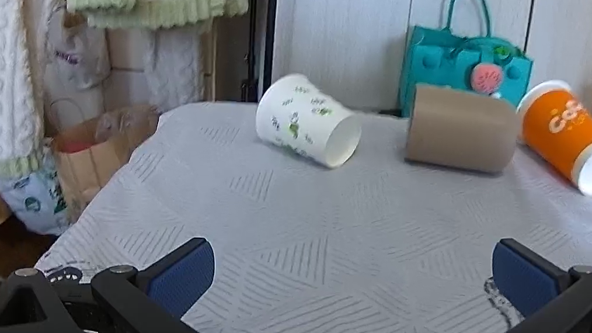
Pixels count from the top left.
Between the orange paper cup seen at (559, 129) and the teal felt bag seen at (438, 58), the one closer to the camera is the orange paper cup.
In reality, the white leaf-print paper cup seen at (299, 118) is 2 inches wide.
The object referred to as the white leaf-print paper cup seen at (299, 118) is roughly 4 inches long.
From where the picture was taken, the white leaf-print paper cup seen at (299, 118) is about 15 inches away.
